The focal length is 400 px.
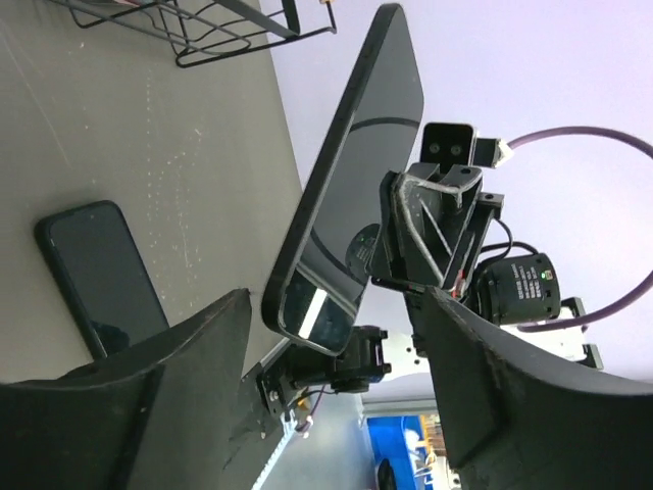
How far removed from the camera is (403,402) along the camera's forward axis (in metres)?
0.92

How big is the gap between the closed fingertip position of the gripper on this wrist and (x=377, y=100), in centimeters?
7.9

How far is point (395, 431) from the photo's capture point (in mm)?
916

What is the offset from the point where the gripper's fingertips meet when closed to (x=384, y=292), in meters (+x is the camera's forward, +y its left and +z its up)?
(0.748, -0.117, -0.086)

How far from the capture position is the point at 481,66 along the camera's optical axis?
73.7 centimetres

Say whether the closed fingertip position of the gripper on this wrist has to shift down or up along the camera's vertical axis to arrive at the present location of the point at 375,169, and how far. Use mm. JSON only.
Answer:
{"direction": "up", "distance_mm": 53}

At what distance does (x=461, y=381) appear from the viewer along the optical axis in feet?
0.32

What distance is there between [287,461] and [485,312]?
0.39 meters

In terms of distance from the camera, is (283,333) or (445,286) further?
(445,286)

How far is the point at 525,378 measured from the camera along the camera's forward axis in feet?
0.22

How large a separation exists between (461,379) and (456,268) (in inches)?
6.18

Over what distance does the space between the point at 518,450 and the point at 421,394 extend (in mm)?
903

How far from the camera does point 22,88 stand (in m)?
0.29

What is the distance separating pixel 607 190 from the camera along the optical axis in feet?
2.36

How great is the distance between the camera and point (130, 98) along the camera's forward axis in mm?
395

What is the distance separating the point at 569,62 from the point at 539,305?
0.59 meters

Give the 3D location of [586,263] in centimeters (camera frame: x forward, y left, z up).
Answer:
(75.1, -48.4, -3.5)

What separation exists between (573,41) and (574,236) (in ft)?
1.14

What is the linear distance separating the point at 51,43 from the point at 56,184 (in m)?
0.12

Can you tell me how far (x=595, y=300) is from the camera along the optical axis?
2.490 feet

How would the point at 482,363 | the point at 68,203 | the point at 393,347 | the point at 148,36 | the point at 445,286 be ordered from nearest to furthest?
1. the point at 482,363
2. the point at 445,286
3. the point at 68,203
4. the point at 148,36
5. the point at 393,347

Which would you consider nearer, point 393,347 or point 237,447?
point 237,447

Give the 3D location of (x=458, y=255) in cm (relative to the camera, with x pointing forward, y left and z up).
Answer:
(25.4, -8.1, -0.6)

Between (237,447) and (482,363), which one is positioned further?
(237,447)

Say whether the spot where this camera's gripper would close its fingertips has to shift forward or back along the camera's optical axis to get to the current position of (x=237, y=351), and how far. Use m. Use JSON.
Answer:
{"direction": "back", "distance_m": 0.021}

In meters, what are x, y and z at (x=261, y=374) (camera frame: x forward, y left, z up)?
(0.529, 0.093, -0.171)

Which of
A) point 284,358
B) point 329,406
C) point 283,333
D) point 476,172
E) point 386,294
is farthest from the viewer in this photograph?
point 386,294
